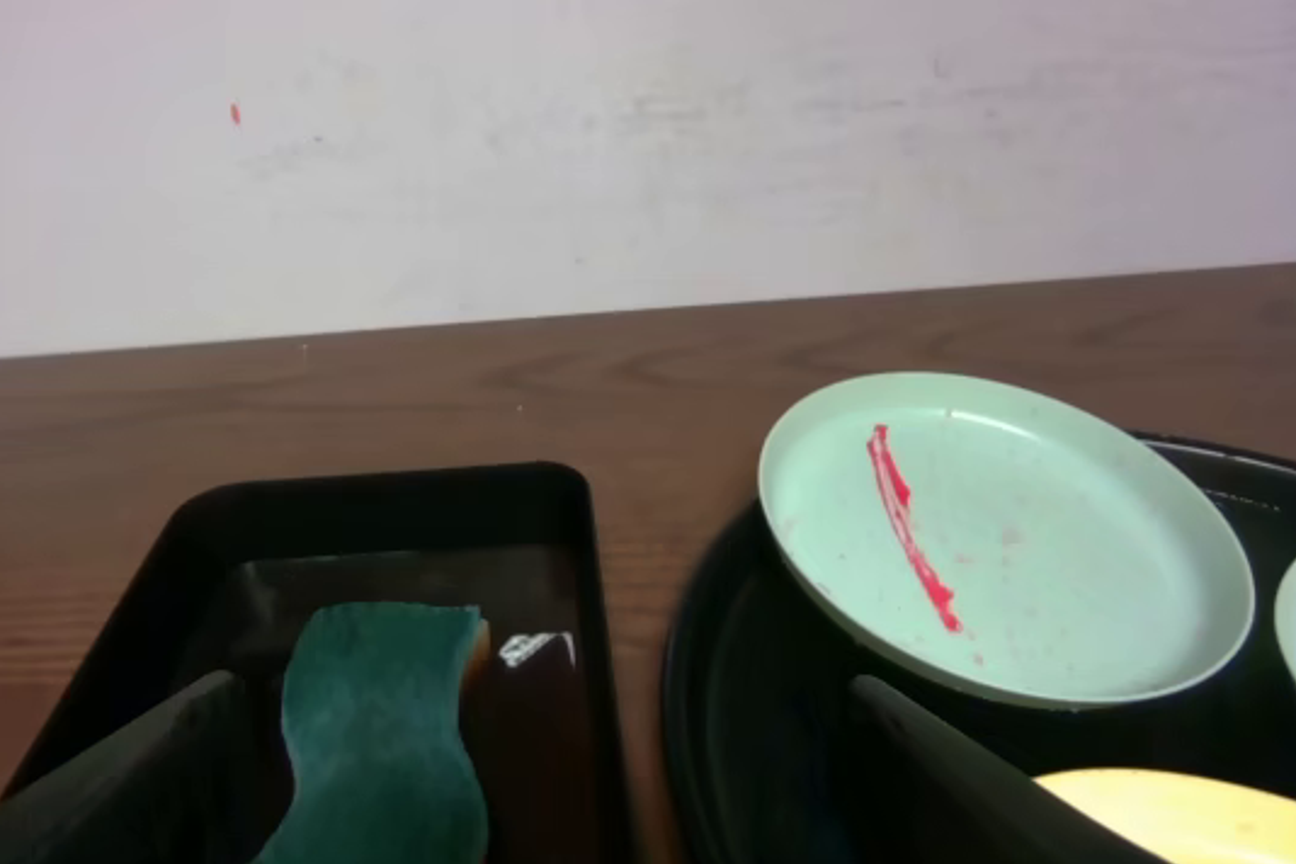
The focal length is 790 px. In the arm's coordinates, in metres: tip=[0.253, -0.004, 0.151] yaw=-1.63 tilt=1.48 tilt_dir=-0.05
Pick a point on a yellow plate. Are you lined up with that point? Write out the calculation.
Yellow plate: at (1166, 814)
Going straight down, the gripper lands: below the image
Error right in the image ≈ 0.176 m
Error up in the image ≈ 0.076 m
Image right, in the arm's axes = (cos(yaw), sin(yaw)) = (cos(-1.63), sin(-1.63)) = (-0.059, -0.998)
Image up, in the arm's axes = (-sin(yaw), cos(yaw)) = (0.998, -0.059)
Move = error right * image right + error up * image up = 0.176 * (-0.059, -0.998) + 0.076 * (0.998, -0.059) = (0.065, -0.180) m
Goal = tip + move = (0.253, -0.004) + (0.065, -0.180) = (0.318, -0.184) m
Length of the move = sqrt(0.065^2 + (-0.180)^2) = 0.191 m
Lined up (within 0.02 m)? 0.191 >= 0.02, so no
